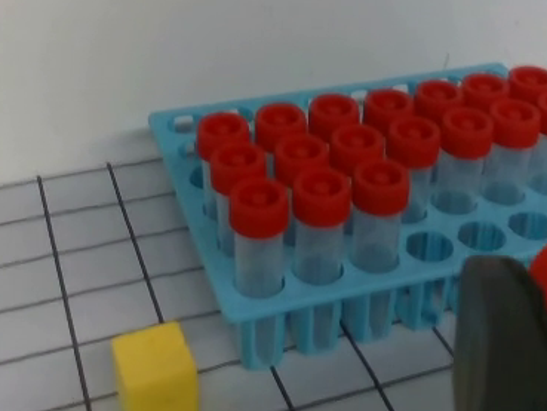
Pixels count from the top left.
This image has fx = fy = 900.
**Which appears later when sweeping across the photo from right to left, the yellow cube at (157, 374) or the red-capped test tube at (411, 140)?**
The yellow cube.

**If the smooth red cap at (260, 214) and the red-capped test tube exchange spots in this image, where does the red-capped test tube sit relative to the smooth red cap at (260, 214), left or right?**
Left.

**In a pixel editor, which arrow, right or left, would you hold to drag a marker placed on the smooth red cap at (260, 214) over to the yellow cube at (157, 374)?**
Left.

